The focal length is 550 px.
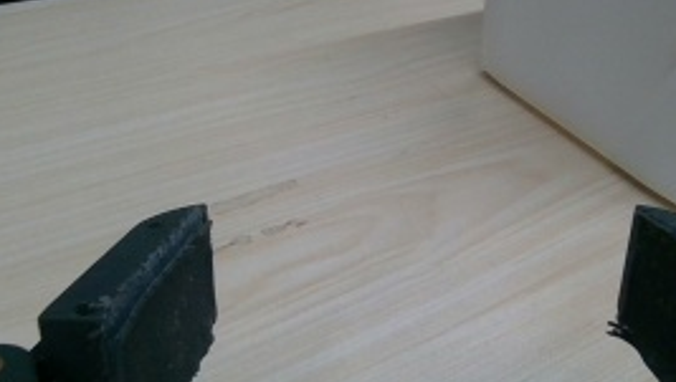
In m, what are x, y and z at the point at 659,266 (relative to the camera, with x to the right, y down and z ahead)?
(0.053, 0.012, 0.087)

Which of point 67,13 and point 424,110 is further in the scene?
point 67,13

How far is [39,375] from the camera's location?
0.069m

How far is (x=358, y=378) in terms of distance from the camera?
0.595 ft

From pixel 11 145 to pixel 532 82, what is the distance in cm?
27.6

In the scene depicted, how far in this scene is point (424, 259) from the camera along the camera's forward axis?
221 millimetres

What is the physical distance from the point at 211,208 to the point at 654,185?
0.202 m

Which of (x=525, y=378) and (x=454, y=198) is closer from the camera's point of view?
(x=525, y=378)

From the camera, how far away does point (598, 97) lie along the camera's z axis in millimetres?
256

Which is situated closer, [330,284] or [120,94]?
[330,284]

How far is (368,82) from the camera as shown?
332 mm

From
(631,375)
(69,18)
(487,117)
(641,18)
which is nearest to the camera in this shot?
(631,375)

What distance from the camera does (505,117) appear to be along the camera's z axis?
29.7 centimetres

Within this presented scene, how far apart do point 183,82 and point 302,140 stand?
98mm

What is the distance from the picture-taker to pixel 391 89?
32.4cm

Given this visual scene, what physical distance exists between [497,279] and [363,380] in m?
0.068

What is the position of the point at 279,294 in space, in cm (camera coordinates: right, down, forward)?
(-2.2, 4.0, 21.0)

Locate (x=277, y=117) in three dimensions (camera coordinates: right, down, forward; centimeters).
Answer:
(-3.3, -4.0, 30.4)

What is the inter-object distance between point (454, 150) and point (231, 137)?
0.115 m

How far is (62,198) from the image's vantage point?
25.8 centimetres

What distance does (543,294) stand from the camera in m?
0.204

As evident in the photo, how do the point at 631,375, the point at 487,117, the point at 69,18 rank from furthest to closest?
the point at 69,18
the point at 487,117
the point at 631,375

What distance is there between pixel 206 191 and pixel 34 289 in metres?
0.079
